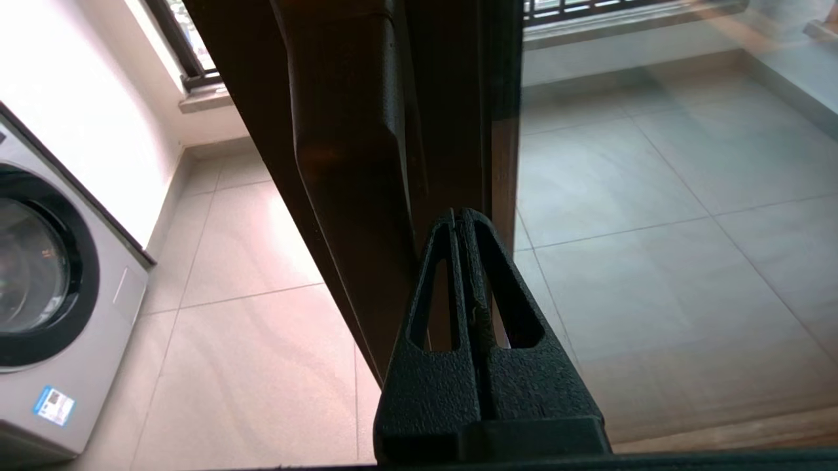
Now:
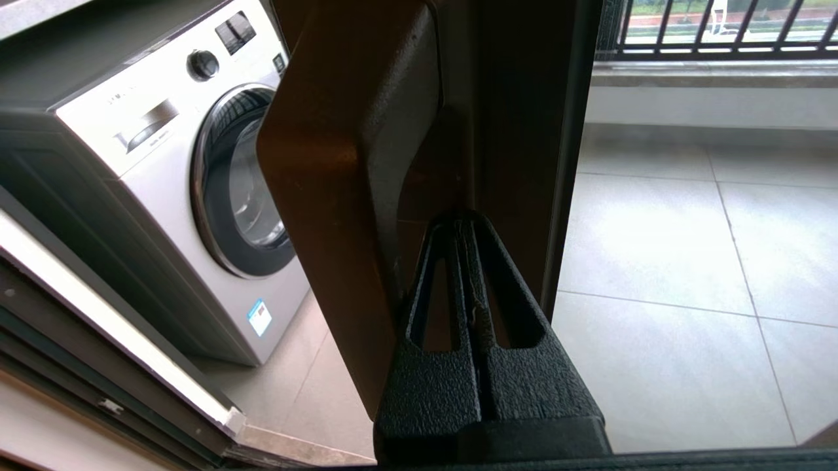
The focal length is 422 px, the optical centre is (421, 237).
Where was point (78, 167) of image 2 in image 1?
out of view
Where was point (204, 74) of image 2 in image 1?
out of view
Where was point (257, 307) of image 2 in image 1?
[46, 396]
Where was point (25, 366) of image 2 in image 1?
out of view
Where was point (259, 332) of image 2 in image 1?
[60, 421]
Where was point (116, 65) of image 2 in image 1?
out of view
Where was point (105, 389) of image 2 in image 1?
out of view
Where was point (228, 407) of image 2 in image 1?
out of view
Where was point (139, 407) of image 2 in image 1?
out of view
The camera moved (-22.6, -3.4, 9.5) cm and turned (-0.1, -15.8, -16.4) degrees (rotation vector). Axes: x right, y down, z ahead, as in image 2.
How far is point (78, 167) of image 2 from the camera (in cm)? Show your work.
In image 1: out of view, so can't triangulate
Estimated depth ≈ 73.5 cm
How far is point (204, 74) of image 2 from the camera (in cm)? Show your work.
In image 1: out of view, so can't triangulate
Estimated depth ≈ 86.9 cm
